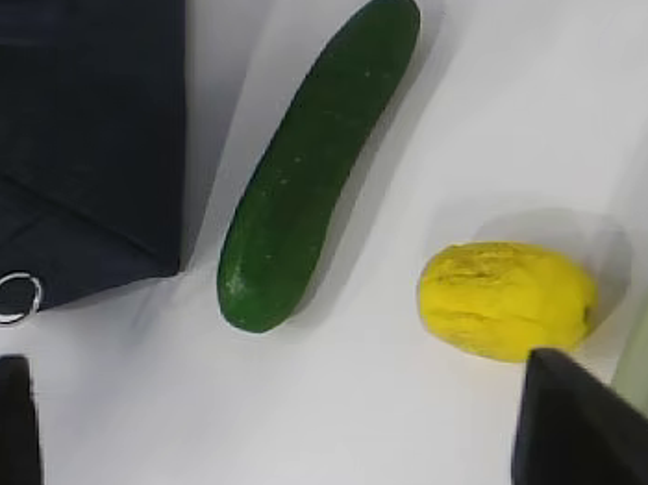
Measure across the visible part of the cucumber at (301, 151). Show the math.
Physical size: about 3.9 cm
Endpoints: (272, 138), (348, 172)
Apparent size = sqrt((348 - 272)^2 + (172 - 138)^2) = 83 px
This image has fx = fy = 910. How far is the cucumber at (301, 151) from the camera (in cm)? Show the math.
Distance = focal length * physical size / apparent size = 910 * 3.9 / 83 = 42.8 cm
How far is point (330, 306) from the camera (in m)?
0.423
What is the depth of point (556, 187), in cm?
38.3
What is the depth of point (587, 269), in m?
0.365
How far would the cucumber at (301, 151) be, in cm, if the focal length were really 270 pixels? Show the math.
Distance = focal length * physical size / apparent size = 270 * 3.9 / 83 = 12.7 cm
